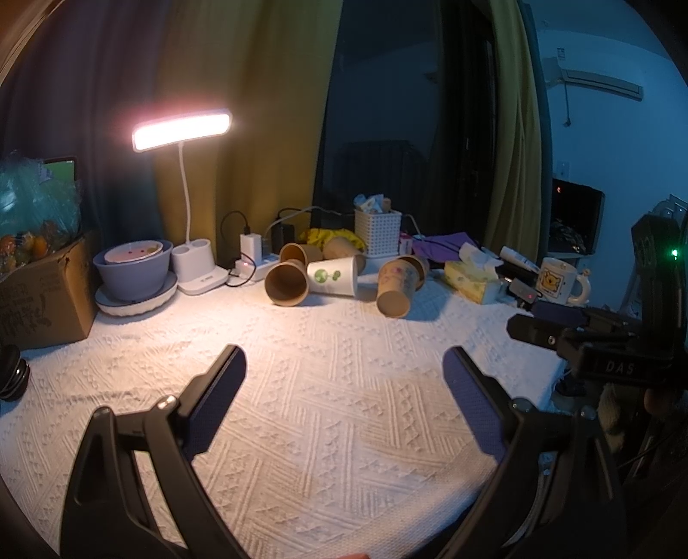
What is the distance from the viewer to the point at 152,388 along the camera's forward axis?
21.6 cm

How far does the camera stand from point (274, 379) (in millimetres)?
271

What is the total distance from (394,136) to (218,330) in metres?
0.933

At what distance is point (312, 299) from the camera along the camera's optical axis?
0.454 meters

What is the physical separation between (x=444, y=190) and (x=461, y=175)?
0.389ft

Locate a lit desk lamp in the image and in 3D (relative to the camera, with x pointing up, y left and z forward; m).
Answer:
(182,129), at (0.212, 0.226, 0.278)

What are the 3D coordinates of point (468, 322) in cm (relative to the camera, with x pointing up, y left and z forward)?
(-7.2, -20.9, 39.6)

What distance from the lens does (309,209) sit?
0.596 metres

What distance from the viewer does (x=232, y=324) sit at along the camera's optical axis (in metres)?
0.362

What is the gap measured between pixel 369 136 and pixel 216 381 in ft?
3.101

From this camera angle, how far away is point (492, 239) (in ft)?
3.575

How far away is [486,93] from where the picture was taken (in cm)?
87.1

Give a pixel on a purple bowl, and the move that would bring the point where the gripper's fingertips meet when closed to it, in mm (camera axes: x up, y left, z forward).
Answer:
[130,271], offset (48, 335, 188)

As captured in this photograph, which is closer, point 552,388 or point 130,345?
point 552,388

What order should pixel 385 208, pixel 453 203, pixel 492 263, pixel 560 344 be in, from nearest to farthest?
pixel 560 344
pixel 492 263
pixel 385 208
pixel 453 203

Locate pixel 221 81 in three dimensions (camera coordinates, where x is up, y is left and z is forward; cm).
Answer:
(37.6, 22.9, 35.5)

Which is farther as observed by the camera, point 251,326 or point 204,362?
point 251,326

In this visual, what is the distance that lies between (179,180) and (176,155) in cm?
4.8

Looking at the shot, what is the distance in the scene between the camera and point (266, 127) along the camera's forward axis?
1.548 feet
